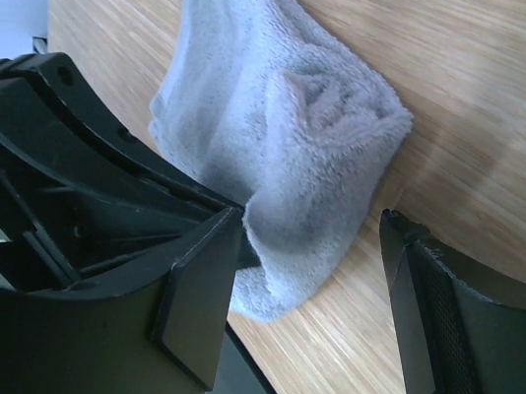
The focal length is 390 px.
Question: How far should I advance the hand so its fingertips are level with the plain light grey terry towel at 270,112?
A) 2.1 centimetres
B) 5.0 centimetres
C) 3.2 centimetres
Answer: C

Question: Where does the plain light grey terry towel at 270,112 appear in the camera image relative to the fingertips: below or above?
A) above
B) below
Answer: A

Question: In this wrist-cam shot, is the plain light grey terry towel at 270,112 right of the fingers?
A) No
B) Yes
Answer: A

